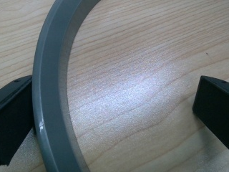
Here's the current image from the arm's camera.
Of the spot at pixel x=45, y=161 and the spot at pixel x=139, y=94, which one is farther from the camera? The spot at pixel x=139, y=94 is farther.
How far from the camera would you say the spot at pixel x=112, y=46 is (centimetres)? That's 11.3 cm.
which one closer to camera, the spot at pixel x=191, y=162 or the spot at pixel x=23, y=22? That would be the spot at pixel x=191, y=162.
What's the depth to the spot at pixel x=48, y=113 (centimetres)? I'd say 7.0 cm.
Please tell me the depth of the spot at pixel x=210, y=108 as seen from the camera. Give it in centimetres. Depth: 7.8 cm.
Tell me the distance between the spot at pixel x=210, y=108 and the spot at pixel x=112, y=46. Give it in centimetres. About 7.2 cm apart.
